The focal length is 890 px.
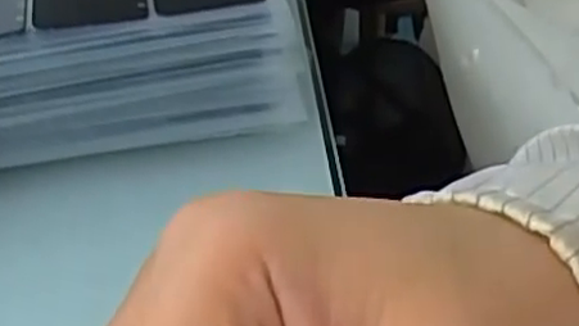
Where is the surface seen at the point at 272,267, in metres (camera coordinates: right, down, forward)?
(-0.003, 0.017, 0.144)

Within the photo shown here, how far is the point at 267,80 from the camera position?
1.286 ft

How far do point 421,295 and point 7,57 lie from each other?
0.274m

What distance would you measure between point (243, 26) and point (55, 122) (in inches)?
3.63

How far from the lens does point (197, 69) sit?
0.383 m

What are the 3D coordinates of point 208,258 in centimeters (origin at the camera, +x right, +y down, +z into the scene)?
(-1.3, 1.5, 14.3)

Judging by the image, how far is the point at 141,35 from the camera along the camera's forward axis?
375 millimetres

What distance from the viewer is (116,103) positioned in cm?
38.4

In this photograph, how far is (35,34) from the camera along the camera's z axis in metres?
0.375

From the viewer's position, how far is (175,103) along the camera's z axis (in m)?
0.388

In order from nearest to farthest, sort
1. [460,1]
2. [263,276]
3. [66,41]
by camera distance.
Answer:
1. [263,276]
2. [66,41]
3. [460,1]

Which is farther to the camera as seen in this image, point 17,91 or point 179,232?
point 17,91

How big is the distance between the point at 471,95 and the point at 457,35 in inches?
2.40

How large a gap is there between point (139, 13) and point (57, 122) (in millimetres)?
60

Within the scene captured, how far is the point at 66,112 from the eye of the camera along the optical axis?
382 mm

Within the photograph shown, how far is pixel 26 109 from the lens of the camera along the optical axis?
38.0cm

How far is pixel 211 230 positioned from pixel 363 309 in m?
0.028

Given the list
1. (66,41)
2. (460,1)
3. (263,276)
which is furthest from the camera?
(460,1)

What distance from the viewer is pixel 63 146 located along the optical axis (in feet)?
1.286

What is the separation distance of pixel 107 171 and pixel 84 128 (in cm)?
2.6

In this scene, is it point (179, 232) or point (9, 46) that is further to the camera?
point (9, 46)

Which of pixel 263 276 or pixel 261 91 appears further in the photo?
pixel 261 91

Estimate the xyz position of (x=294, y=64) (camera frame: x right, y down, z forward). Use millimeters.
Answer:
(2, -44, 394)
